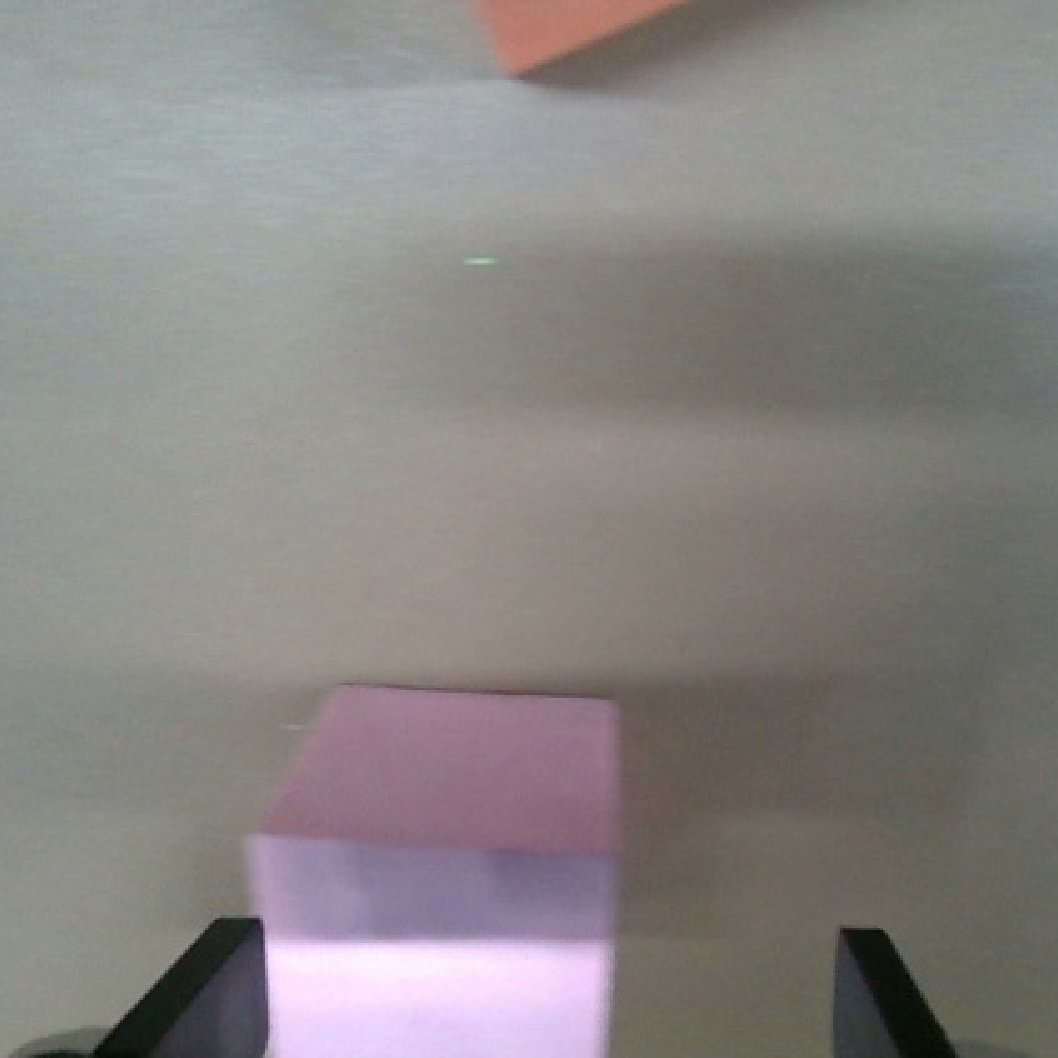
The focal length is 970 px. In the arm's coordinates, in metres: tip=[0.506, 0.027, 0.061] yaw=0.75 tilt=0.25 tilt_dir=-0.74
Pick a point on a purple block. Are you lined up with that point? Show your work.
Purple block: pixel (436, 844)
Going straight down, the gripper lands at: (554, 935)
Error right in the picture ≈ -0.019 m
Error up in the picture ≈ 0.019 m
Picture right, in the arm's axes = (cos(yaw), sin(yaw)) = (cos(0.75), sin(0.75)) = (0.732, 0.682)
Picture up, in the arm's axes = (-sin(yaw), cos(yaw)) = (-0.682, 0.732)
Move = error right * picture right + error up * picture up = -0.019 * (0.732, 0.682) + 0.019 * (-0.682, 0.732) = (-0.027, 0.001) m
Goal = tip + move = (0.506, 0.027) + (-0.027, 0.001) = (0.479, 0.028) m
Distance to move = sqrt((-0.027)^2 + 0.001^2) = 0.027 m
Lined up (within 0.02 m)? 0.027 >= 0.02, so no
